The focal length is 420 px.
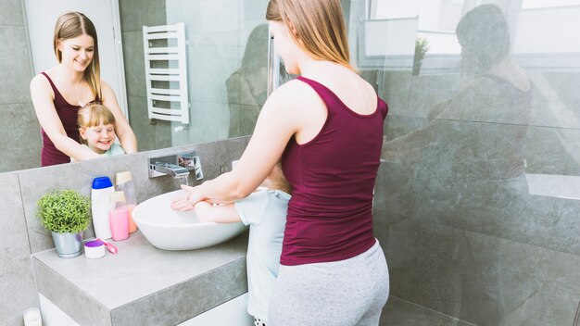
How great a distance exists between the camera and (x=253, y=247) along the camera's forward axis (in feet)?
4.29

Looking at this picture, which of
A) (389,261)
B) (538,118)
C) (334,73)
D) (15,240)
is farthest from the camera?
(389,261)

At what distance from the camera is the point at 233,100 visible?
2.03 m

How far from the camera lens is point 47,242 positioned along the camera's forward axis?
138 centimetres

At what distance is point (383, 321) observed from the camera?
2.37m

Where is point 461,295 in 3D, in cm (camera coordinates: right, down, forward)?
(89, 69, 217)

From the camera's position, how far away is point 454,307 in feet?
7.23

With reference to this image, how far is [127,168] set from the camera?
155 centimetres

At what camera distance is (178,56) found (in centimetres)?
171

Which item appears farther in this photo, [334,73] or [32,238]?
[32,238]

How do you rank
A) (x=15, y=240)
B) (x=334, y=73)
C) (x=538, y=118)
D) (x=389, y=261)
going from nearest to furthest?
(x=334, y=73) → (x=15, y=240) → (x=538, y=118) → (x=389, y=261)

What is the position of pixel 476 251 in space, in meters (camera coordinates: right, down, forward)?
(0.93, 0.44, 2.09)

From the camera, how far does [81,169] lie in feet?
4.66

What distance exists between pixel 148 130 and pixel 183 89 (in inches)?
10.0

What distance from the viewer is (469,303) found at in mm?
2158

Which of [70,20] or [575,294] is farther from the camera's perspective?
[575,294]

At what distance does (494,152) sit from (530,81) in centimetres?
34

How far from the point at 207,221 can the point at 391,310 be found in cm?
150

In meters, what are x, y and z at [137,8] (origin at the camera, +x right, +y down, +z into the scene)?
(-0.54, -0.55, 1.50)

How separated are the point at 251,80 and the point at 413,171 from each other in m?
0.99

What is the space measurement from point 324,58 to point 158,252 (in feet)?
2.67

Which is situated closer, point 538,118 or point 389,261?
point 538,118

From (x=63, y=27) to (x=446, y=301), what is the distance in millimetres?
2130
